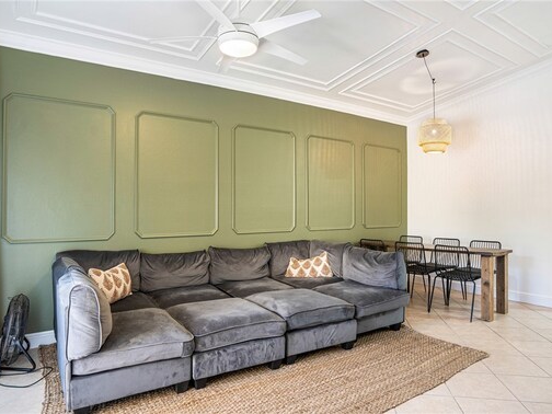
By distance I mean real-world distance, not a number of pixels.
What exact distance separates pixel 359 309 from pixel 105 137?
316 centimetres

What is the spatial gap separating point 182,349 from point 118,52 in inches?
122

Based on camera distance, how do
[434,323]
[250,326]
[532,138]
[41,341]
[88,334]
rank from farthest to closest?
[532,138], [434,323], [41,341], [250,326], [88,334]

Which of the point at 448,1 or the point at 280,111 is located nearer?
the point at 448,1

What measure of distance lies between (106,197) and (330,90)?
3298 mm

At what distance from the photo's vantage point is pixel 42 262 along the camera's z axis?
132 inches

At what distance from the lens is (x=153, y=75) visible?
3.95 m

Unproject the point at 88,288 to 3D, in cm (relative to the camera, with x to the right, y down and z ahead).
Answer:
(-117, 51, 215)

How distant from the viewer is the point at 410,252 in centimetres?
523

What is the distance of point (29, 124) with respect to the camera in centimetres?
332

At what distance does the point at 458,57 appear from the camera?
13.6 ft

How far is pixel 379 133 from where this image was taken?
19.8ft

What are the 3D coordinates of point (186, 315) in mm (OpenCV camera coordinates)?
(-712, 871, 2756)

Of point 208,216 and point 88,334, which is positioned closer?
point 88,334

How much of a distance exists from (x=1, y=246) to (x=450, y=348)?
4291 mm

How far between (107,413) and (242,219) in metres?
2.67

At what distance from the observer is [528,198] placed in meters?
4.77

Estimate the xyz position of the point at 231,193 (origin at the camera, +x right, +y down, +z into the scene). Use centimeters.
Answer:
(-57, -18, 445)

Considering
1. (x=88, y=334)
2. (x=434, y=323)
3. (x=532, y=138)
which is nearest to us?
(x=88, y=334)

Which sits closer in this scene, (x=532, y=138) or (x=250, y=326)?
(x=250, y=326)

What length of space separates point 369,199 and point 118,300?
165 inches

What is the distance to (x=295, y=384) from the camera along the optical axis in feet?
8.51

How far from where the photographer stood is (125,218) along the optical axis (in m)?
3.77
